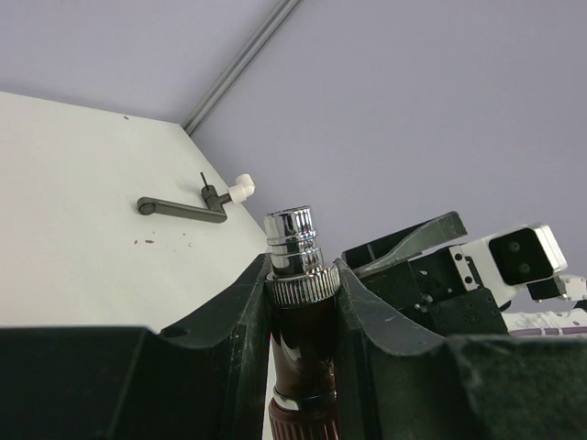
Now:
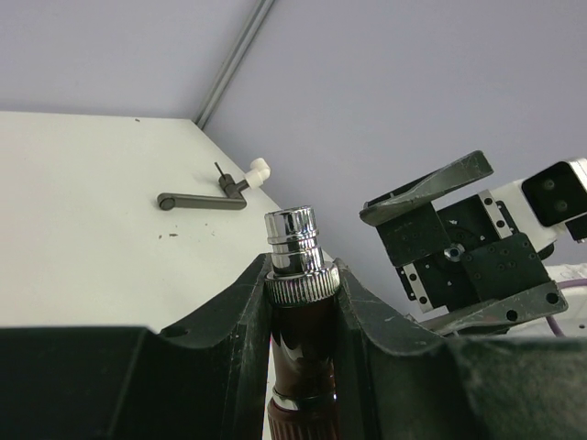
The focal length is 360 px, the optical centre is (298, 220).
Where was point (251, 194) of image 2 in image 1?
[233, 209]
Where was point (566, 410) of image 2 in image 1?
on the gripper
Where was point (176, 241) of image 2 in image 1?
[151, 248]
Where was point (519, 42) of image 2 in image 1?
[505, 103]
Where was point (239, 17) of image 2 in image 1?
[245, 34]
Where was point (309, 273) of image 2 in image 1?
moved
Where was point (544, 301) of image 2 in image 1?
hidden
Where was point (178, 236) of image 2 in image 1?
[154, 244]
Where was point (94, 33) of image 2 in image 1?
[97, 25]
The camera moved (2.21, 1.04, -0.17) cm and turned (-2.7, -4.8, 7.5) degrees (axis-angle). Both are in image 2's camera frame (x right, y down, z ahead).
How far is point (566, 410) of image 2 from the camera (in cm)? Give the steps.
In image 1: it moves with the camera, so can't triangulate
Depth by eye ≈ 3.0 cm
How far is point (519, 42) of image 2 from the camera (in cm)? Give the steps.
In image 1: (505, 103)
Lens distortion: small
With the camera's turn undone = (505, 103) rotated by (2.7, 4.8, -7.5) degrees = (532, 47)
Shift in x = 532 − 519 = 13 px
Pixels from centre = 532 − 298 = 234 px
Depth = (focal length × move right − pixels from centre × move ahead) / shift = (360 × 2.21 − 234 × (-0.17)) / 13 = (795.6 − (-39.78)) / 13 = 835.38 / 13 = 64.3 cm
